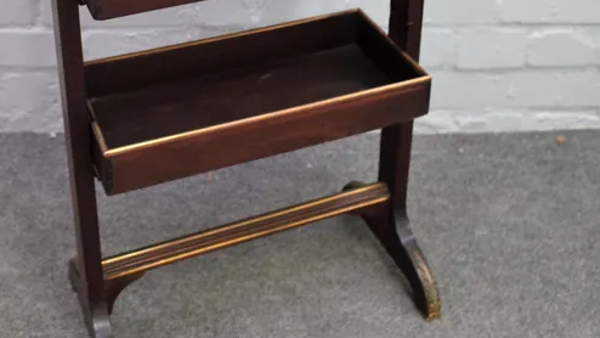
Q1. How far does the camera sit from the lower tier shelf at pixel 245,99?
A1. 5.2 feet

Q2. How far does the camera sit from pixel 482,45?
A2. 6.4 feet

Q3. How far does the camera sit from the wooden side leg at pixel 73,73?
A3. 4.8 feet

